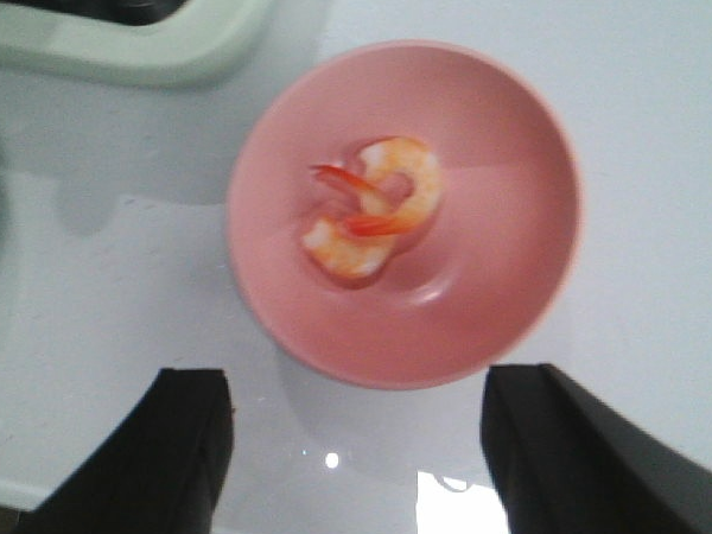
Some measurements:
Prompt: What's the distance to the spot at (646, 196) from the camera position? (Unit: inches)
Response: 11.0 in.

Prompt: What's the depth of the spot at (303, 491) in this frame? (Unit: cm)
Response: 26.3 cm.

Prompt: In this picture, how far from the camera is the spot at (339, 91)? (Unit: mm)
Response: 244 mm.

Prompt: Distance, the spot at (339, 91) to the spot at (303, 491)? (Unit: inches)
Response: 6.9 in.

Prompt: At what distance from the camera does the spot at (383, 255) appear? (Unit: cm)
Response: 26.4 cm.

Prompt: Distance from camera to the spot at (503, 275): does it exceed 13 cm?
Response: Yep.

